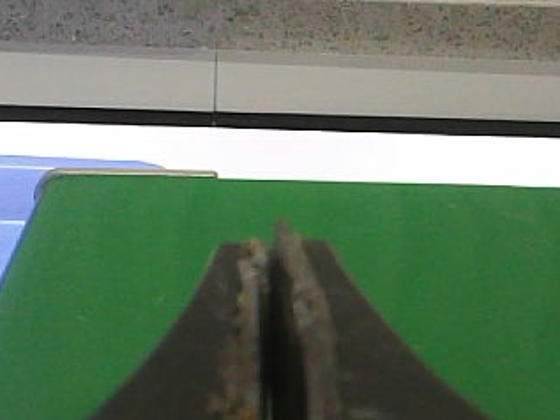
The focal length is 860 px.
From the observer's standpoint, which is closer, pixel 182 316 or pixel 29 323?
pixel 182 316

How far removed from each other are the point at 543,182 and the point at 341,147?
12.4 cm

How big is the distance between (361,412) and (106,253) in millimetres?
271

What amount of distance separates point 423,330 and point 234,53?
0.295m

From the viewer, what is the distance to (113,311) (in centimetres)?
30.9

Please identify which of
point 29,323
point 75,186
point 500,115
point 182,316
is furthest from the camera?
point 500,115

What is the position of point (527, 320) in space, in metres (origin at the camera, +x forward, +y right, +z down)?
(0.314, 0.087, 0.038)

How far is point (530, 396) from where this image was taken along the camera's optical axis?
0.923 feet

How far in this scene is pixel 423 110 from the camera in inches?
22.99

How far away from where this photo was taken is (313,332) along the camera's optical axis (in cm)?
9.4

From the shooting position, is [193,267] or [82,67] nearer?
[193,267]

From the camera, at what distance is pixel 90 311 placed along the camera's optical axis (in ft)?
1.012

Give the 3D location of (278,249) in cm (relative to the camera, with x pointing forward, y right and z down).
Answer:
(11.9, 0.0, 0.5)

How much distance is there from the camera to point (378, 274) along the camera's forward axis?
0.334 meters

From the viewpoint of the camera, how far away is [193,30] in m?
0.543

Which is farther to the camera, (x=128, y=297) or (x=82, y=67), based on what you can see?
(x=82, y=67)

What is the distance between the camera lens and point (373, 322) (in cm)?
9.6

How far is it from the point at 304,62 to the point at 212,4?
7.2 centimetres

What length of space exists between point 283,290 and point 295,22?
0.449 m

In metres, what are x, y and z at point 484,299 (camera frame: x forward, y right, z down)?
(0.324, 0.074, 0.032)

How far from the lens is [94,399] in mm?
272

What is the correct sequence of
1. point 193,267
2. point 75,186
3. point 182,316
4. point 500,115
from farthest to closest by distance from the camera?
point 500,115 > point 75,186 > point 193,267 > point 182,316

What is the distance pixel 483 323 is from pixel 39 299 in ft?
0.512
